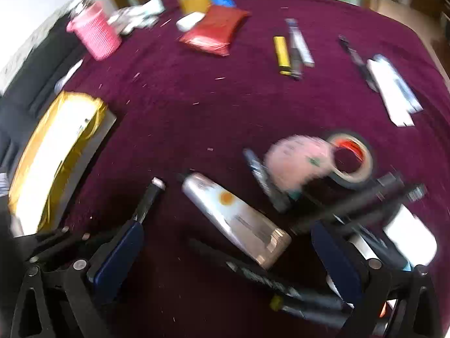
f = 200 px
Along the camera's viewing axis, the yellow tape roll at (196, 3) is 35 centimetres out.
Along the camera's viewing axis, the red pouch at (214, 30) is 28 centimetres out.
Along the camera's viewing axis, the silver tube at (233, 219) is 16 centimetres out.
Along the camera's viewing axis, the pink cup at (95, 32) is 31 centimetres out.
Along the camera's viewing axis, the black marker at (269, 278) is 14 centimetres out.
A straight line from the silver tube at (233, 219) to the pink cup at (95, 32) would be 48 centimetres long.
